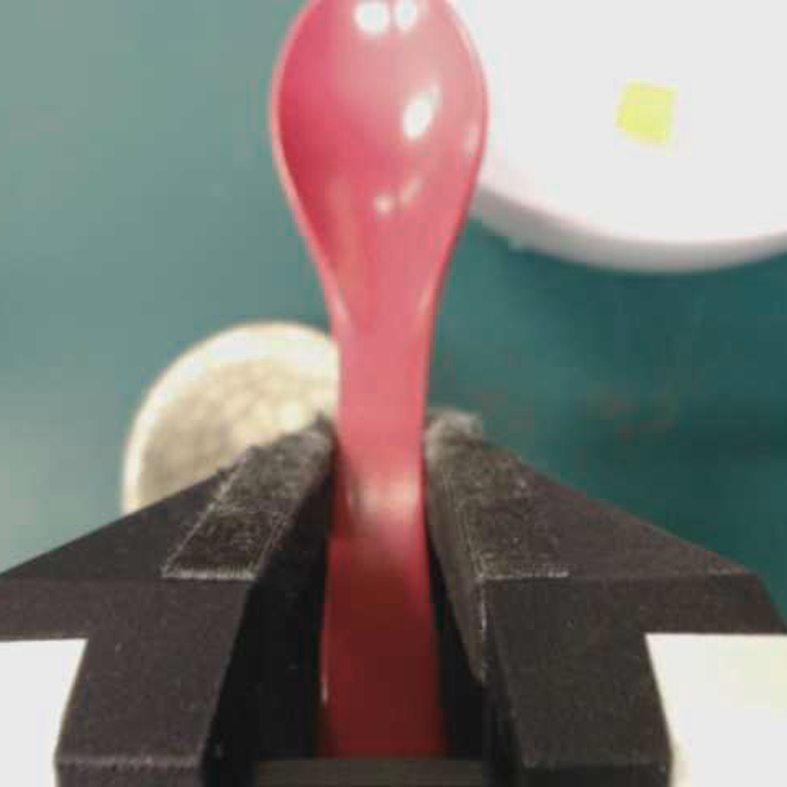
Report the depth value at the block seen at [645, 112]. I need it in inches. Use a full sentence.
The distance between the lens and the block seen at [645, 112] is 10.8 inches.
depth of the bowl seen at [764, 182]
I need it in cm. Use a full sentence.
From the lens, the bowl seen at [764, 182] is about 27.0 centimetres away.
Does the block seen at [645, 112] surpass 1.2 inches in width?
No.
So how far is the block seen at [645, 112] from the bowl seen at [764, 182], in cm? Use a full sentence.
The segment joining the block seen at [645, 112] and the bowl seen at [764, 182] has a length of 3.5 centimetres.
